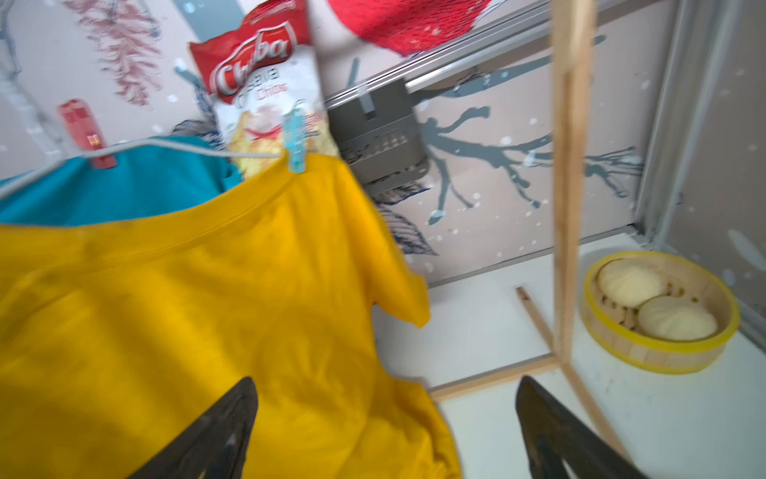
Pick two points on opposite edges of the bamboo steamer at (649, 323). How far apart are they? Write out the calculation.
Physical size ≈ 17.3 cm
Edge pixels: (630, 363), (683, 259)
Size in the image = √((683 - 630)² + (363 - 259)²) = 117 px
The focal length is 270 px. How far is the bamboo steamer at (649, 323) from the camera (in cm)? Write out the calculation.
Distance = focal length · physical size / size in the image = 270 · 17.3 / 117 = 39.9 cm
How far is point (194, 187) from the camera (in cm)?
32.3
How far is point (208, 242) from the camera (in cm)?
22.4
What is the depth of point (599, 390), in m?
0.39
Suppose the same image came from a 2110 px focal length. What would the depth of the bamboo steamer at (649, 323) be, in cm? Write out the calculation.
Distance = focal length · physical size / size in the image = 2110 · 17.3 / 117 = 312.0 cm
